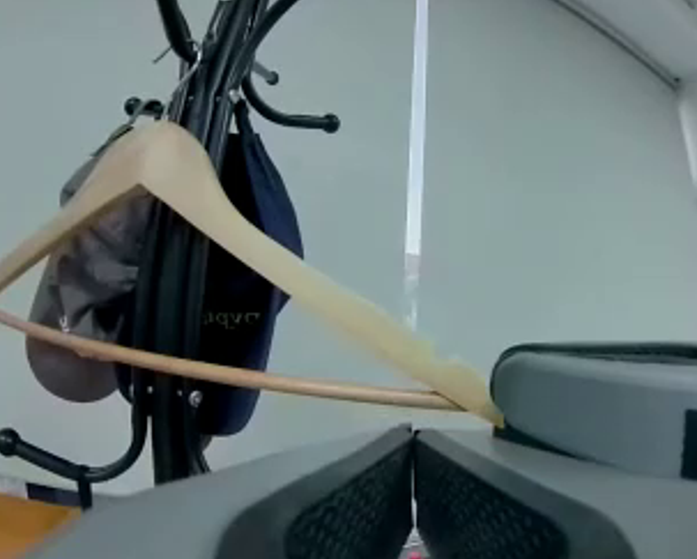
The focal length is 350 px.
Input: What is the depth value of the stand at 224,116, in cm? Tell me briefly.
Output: The range from the camera to the stand at 224,116 is 26.9 cm.
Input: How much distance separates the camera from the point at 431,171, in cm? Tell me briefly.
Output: Looking through the camera, the point at 431,171 is about 85.3 cm away.
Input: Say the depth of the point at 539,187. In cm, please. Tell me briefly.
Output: From where the picture was taken, the point at 539,187 is about 95.2 cm away.
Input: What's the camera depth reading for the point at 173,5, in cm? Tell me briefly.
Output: Measured from the camera, the point at 173,5 is 18.7 cm away.
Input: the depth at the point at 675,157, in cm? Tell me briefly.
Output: From the viewpoint of this photo, the point at 675,157 is 125.1 cm away.
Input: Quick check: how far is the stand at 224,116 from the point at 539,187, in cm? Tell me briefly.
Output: Measured point to point, the stand at 224,116 and the point at 539,187 are 98.6 cm apart.
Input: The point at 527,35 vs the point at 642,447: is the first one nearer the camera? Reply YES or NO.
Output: NO
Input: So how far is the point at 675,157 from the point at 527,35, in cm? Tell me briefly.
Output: The distance separating the point at 675,157 and the point at 527,35 is roughly 109.3 cm.
